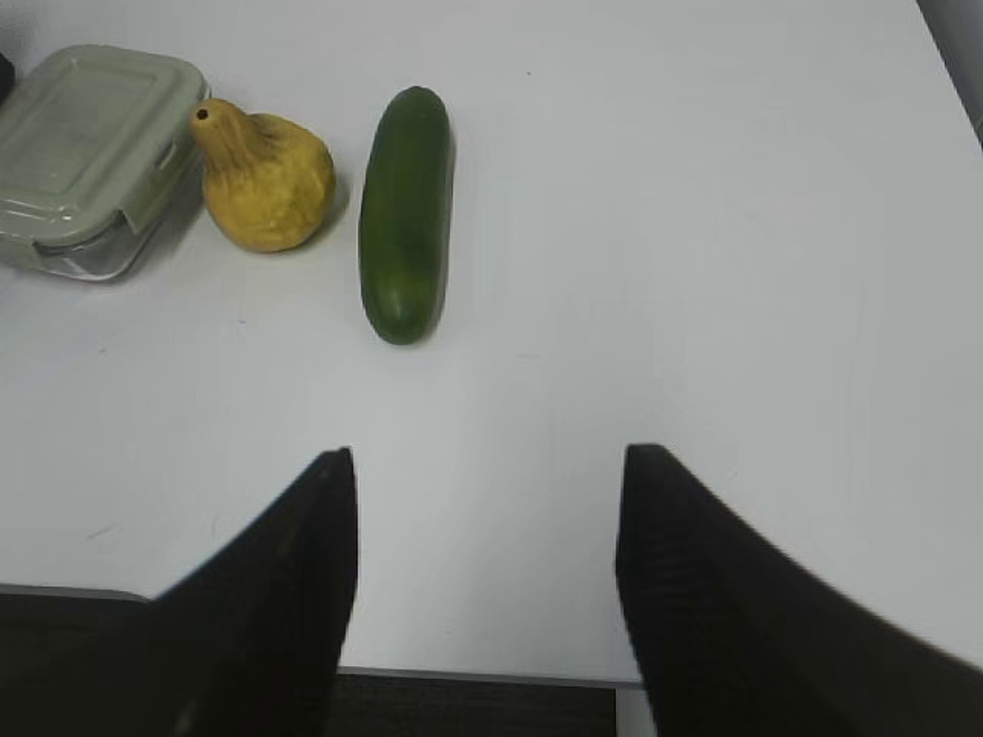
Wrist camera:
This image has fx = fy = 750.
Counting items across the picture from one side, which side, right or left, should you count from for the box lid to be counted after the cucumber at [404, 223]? Right
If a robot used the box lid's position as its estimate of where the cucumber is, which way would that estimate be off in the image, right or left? Left
